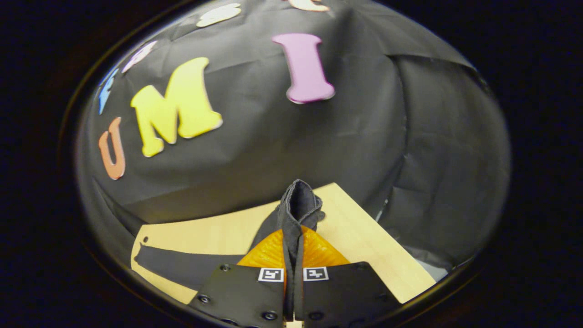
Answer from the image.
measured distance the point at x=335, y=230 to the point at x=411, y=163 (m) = 0.60
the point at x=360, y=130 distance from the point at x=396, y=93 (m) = 0.31
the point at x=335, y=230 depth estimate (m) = 0.40
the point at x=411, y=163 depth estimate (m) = 0.60
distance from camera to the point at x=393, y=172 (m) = 0.68
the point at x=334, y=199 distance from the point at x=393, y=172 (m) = 0.44
